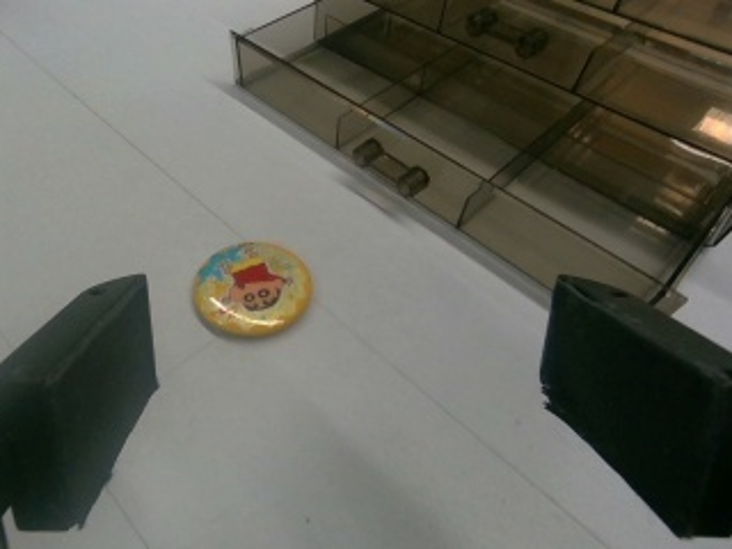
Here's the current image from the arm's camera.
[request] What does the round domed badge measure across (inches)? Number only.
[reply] 1.7
